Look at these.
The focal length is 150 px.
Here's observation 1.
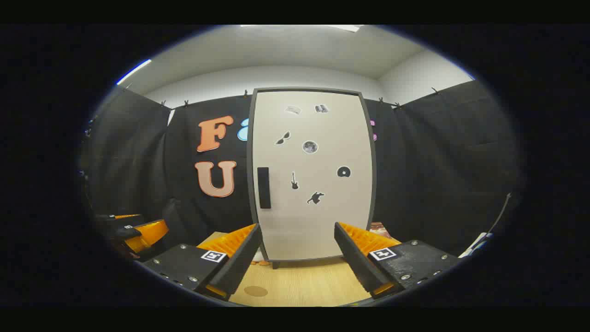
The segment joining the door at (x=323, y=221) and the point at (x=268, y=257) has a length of 26.8 centimetres.
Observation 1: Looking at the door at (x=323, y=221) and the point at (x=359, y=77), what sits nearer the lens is the door at (x=323, y=221).
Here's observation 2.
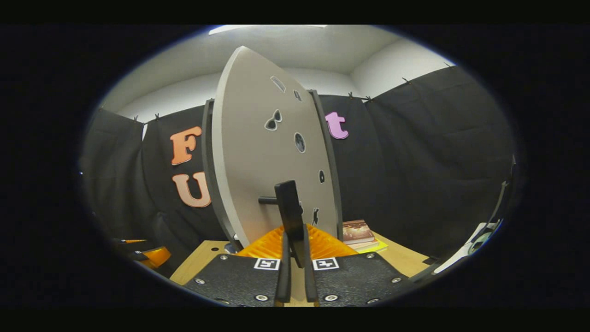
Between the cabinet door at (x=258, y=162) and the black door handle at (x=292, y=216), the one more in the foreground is the black door handle.
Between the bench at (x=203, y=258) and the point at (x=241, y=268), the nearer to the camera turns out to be the point at (x=241, y=268).
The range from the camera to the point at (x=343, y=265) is 6.3 centimetres.
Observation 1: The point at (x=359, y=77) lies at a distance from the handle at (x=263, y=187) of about 218.4 centimetres.
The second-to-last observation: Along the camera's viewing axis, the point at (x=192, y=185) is 92.5 centimetres out.
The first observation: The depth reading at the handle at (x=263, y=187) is 40.9 centimetres.
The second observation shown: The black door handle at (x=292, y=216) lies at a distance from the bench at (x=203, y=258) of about 97.1 centimetres.
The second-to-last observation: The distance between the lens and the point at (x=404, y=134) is 102.3 centimetres.
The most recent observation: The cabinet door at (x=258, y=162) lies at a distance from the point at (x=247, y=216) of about 6.2 centimetres.
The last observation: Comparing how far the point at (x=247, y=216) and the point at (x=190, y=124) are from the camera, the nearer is the point at (x=247, y=216).
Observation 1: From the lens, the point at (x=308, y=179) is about 44.2 centimetres away.
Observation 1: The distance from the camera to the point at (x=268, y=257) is 46.1 centimetres.
